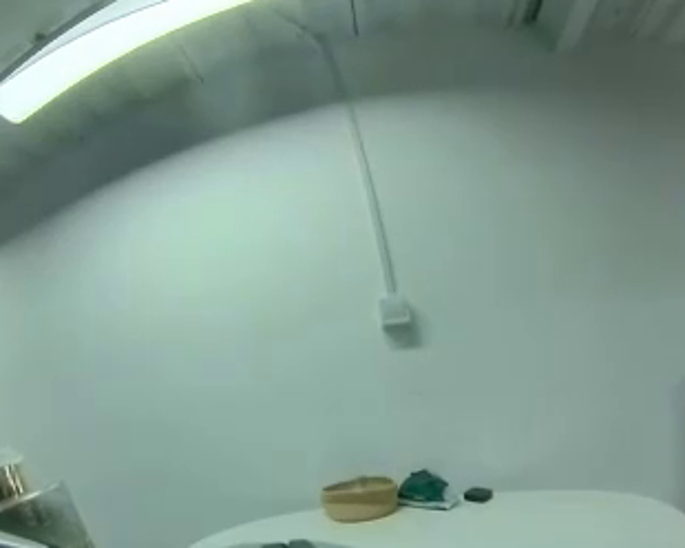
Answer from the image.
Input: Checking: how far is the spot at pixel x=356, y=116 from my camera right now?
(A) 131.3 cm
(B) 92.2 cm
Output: A
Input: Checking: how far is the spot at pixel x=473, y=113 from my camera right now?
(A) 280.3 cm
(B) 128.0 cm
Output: B
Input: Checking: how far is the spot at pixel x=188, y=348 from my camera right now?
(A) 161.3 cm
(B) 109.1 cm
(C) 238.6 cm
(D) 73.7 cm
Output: B
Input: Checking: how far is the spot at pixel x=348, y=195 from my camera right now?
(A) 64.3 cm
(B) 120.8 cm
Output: B
